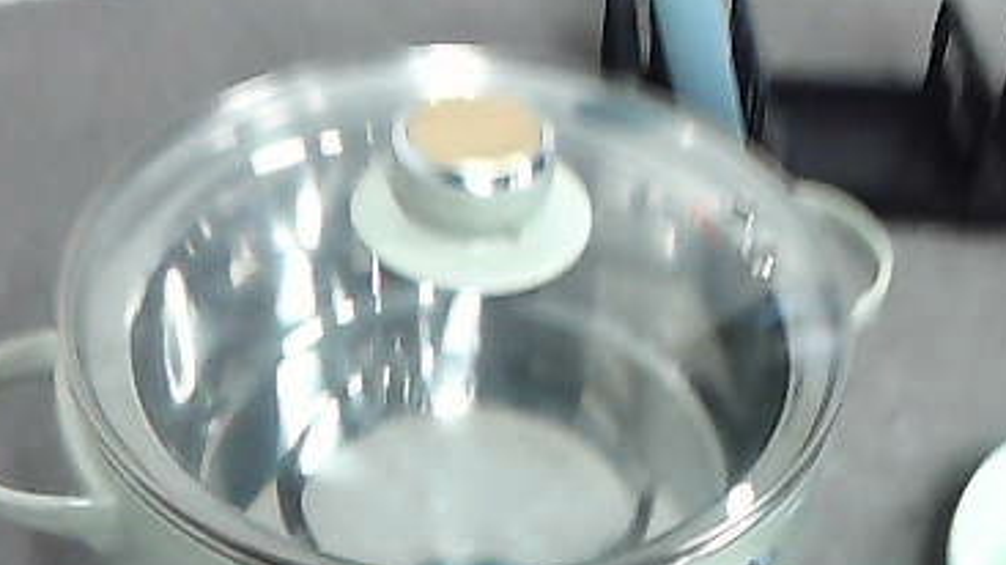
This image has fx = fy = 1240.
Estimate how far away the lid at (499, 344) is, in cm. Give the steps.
Physical size: about 23.6 cm
Endpoints: (75, 236), (824, 427)
Size in the image = sqrt((824 - 75)^2 + (427 - 236)^2) = 773 px
Distance from the camera = focal length * physical size / size in the image = 1240 * 23.6 / 773 = 37.9 cm
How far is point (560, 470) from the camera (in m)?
0.49
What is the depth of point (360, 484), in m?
0.47
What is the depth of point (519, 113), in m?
0.36
